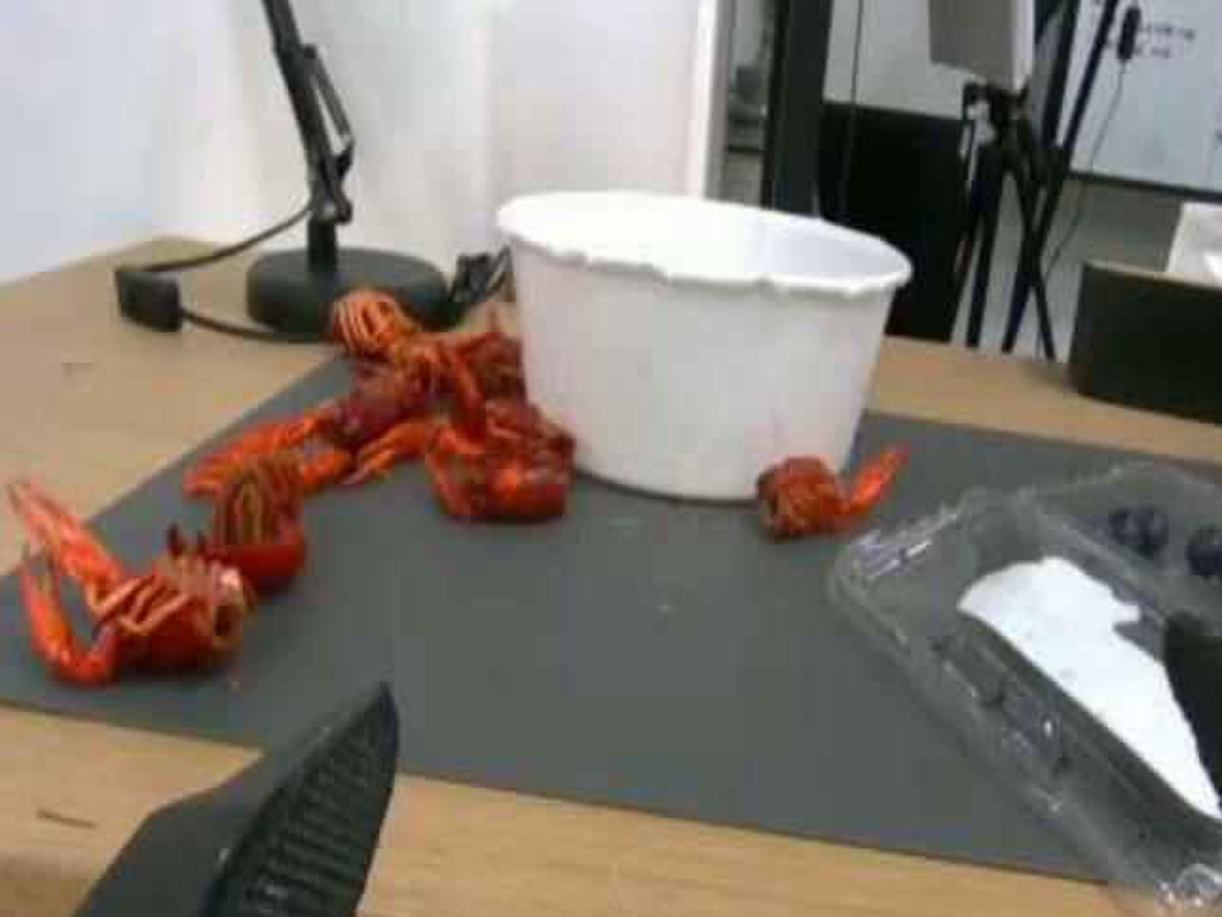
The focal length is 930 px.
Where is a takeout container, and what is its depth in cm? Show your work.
Location: (701, 336)
Edge pixels: (520, 324), (870, 374)
Apparent size = sqrt((870 - 520)**2 + (374 - 324)**2) = 354 px
Real size ~ 17.8 cm
Distance = focal length * real size / apparent size = 930 * 17.8 / 354 = 46.8 cm
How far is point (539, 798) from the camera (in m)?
0.282
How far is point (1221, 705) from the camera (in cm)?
10.6
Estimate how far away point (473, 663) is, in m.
0.334
